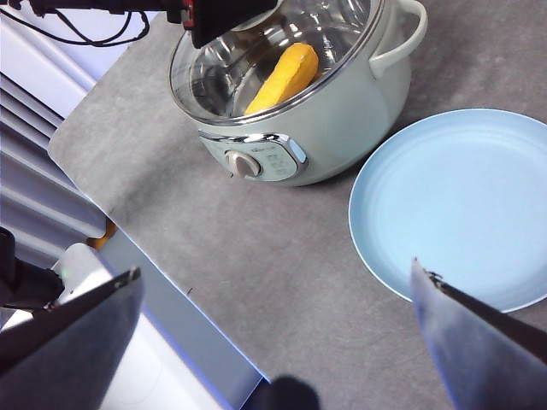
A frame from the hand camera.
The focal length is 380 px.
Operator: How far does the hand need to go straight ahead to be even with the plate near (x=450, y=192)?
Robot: 23.0 centimeters
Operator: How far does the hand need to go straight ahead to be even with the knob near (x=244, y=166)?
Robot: 26.3 centimeters
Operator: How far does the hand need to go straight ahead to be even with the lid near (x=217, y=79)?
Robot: 38.0 centimeters
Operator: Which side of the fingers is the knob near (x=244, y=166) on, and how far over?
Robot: left by 3.6 centimeters
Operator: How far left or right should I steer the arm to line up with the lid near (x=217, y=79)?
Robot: left by 7.6 centimeters
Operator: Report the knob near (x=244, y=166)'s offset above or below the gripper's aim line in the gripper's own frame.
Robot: down by 3.3 centimeters
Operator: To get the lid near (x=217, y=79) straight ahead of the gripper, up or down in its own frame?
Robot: up
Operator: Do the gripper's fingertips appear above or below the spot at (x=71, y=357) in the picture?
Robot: above
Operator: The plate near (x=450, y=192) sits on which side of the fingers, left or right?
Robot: right
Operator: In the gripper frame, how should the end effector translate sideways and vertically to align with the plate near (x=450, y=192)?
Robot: right by 16.2 centimeters, down by 5.1 centimeters
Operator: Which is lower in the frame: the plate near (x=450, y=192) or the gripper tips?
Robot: the gripper tips
